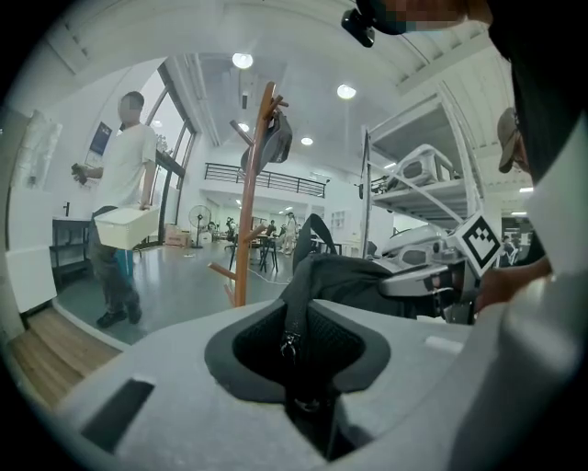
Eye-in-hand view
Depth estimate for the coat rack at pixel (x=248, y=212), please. 374 millimetres
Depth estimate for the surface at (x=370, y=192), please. 828 millimetres
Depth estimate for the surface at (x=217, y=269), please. 316 millimetres
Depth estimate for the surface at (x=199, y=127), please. 3993 millimetres
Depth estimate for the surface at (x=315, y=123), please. 4577 millimetres
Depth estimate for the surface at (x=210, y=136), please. 4912 millimetres
